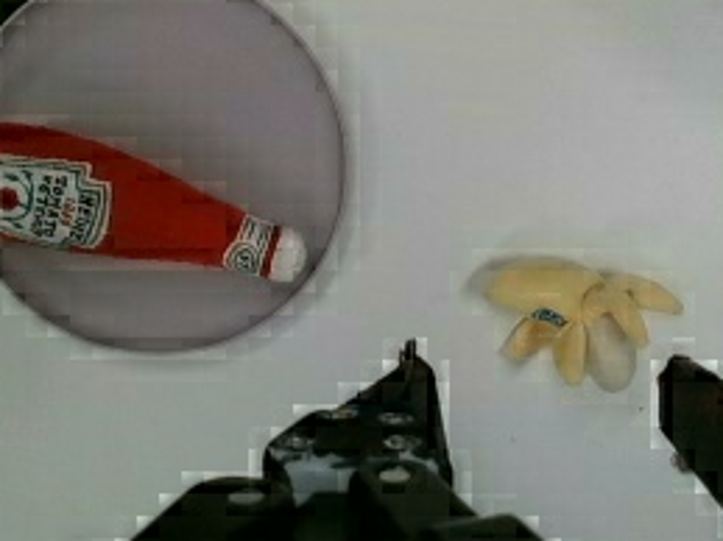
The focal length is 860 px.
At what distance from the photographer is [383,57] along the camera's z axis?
22.57 inches

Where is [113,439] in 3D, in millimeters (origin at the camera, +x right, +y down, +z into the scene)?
(-164, 112, 580)

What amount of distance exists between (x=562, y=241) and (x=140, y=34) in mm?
309

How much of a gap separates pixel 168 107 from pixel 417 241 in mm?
185

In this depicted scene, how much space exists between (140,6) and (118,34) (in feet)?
0.076

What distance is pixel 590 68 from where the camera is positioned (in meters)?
0.575

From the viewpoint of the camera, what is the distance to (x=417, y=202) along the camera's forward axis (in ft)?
1.887

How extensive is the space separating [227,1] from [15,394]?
0.965 ft

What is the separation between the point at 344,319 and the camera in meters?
0.577

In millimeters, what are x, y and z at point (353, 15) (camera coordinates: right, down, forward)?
(-6, -172, 574)

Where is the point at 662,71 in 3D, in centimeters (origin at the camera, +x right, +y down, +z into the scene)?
(20.5, -13.6, 57.5)

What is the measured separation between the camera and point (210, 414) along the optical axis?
580 millimetres

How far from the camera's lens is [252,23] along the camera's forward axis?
55.8 cm

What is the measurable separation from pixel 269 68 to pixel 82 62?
119 mm

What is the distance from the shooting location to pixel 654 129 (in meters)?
0.575

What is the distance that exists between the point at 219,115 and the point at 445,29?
0.532 ft

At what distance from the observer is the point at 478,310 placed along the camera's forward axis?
57.7 centimetres

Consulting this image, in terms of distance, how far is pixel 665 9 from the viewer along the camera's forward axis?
1.901 ft
